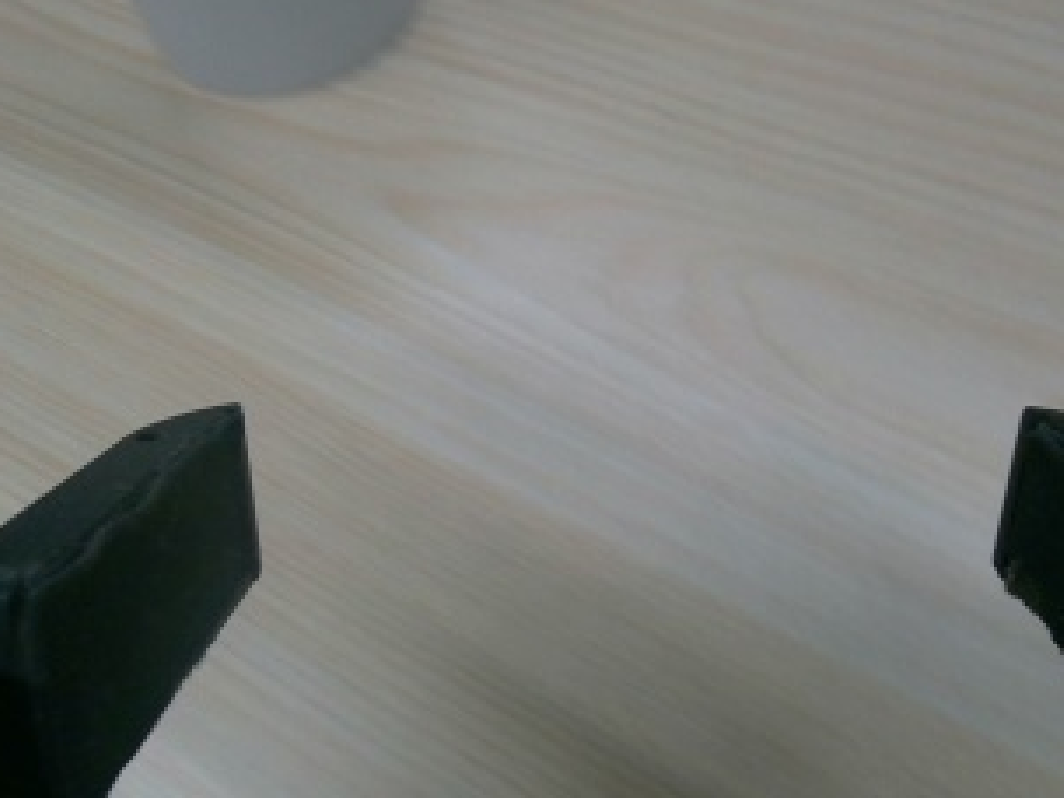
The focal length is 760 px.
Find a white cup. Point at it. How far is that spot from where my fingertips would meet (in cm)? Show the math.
Where the fingertips would meet: at (615, 421), depth ≈ 11.2 cm
White cup: at (264, 22), depth ≈ 19.7 cm
Ahead = object depth − fingertip depth = 19.7 − 11.2 = 8.5 cm
Right of the fingertips ≈ -8.5 cm
Down from the fingertips ≈ -9.9 cm
Distance = √(ahead² + right² + down²) = √(8.5² + (-8.5)² + (-9.9)²) = 15.6 cm
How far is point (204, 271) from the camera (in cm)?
18.6
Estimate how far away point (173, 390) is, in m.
0.170
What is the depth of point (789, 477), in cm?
15.3
